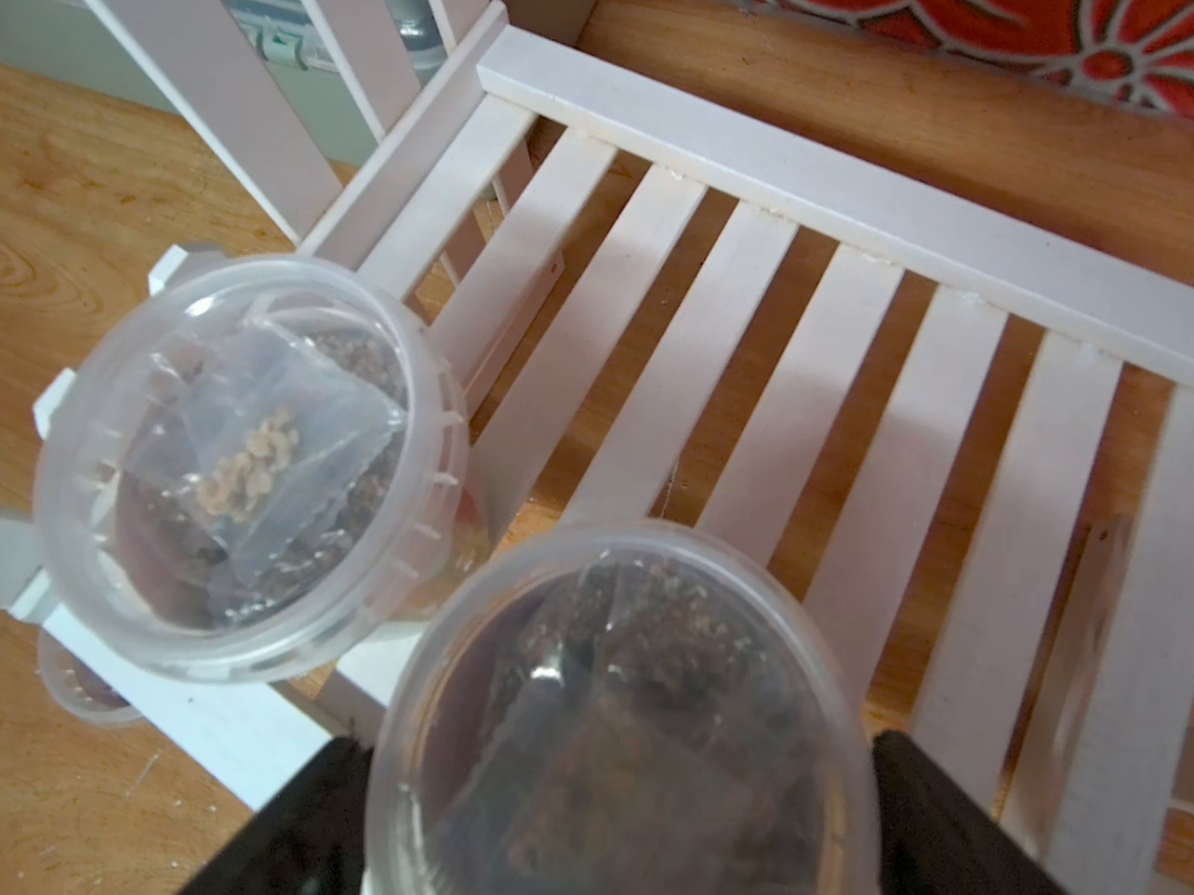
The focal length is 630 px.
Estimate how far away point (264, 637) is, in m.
0.094
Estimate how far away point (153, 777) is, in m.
0.273
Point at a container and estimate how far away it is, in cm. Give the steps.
Location: (625, 785)
Edges: (376, 753), (868, 753)
Size in the image = 868 - 376 = 492 px
Actual size ≈ 6.6 cm
Depth = focal length * actual size / size in the image = 630 * 6.6 / 492 = 8.5 cm
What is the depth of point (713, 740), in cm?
8.6
